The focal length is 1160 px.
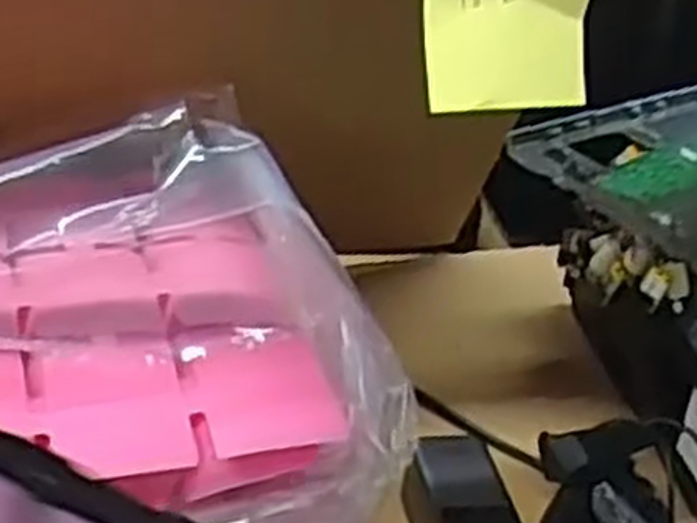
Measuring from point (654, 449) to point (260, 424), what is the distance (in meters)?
0.330

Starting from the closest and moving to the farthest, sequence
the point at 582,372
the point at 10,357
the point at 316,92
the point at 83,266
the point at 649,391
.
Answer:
the point at 10,357, the point at 83,266, the point at 649,391, the point at 582,372, the point at 316,92

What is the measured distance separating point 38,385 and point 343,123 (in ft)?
1.607

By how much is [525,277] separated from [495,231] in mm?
125

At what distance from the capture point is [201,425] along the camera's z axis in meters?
0.610

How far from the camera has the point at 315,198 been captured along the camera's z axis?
107.2 cm

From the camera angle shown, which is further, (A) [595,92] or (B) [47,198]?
(A) [595,92]

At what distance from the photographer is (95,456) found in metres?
0.591

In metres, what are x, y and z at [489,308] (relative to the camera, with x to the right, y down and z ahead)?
(0.124, 0.042, 1.032)

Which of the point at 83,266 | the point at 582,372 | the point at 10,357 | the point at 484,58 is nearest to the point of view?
the point at 484,58

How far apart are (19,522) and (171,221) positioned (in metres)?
0.329

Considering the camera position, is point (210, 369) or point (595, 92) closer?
point (210, 369)

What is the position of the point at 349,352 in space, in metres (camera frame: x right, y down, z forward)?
(0.000, 0.050, 0.644)

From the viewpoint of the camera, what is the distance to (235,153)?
0.765 meters

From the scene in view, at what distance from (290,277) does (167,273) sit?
0.084m

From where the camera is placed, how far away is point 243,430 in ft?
2.014

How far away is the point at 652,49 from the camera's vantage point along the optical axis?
3.541 ft

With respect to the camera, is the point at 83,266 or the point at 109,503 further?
the point at 83,266

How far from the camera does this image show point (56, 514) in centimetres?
47.1

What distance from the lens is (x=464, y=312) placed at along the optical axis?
1041 millimetres

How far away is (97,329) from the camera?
66.0 centimetres

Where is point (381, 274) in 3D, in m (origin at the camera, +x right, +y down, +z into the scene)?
(0.031, 0.012, 1.080)

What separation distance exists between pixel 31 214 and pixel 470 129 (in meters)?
0.413
